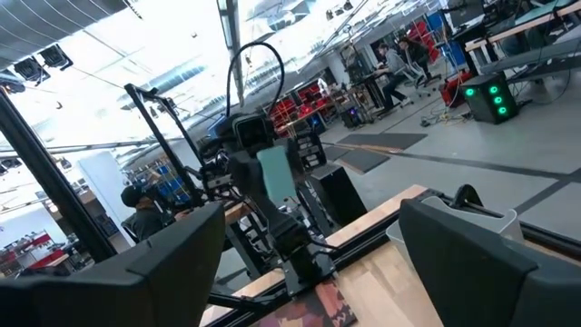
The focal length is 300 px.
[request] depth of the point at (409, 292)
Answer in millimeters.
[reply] 517 mm
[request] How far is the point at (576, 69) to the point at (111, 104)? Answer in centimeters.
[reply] 556.2 cm
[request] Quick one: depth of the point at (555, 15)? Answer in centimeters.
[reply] 242.4 cm
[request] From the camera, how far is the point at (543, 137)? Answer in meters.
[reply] 2.433 m
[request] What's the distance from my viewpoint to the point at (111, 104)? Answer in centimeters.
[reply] 430.3 cm
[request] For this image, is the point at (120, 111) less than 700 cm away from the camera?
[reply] yes
